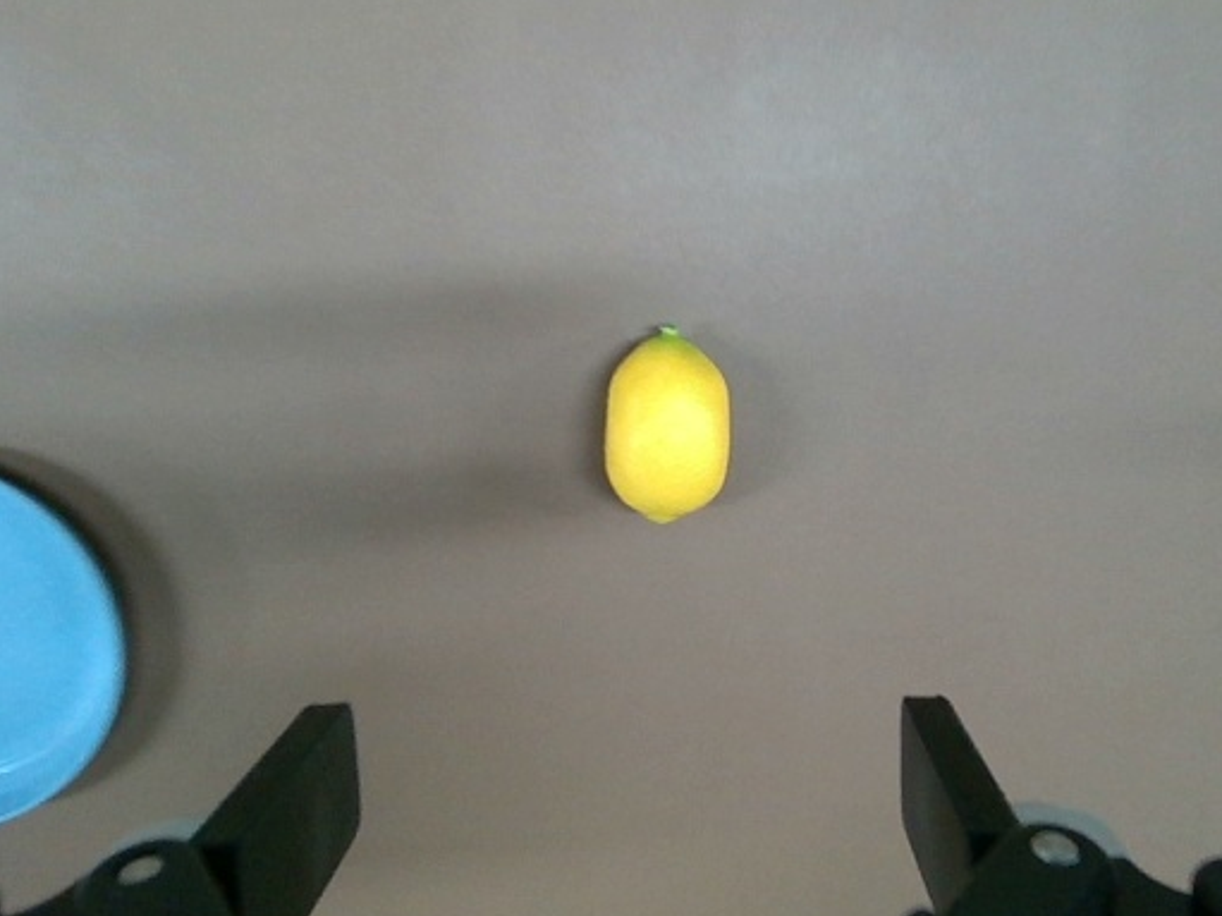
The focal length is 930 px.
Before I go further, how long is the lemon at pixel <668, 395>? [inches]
3.5 inches
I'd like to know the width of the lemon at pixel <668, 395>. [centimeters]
5.5 centimeters
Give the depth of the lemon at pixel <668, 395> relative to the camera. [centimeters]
40.5 centimeters
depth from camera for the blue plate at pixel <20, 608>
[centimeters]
46.1 centimeters
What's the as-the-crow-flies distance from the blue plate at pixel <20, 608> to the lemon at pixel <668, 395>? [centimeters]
35.0 centimeters
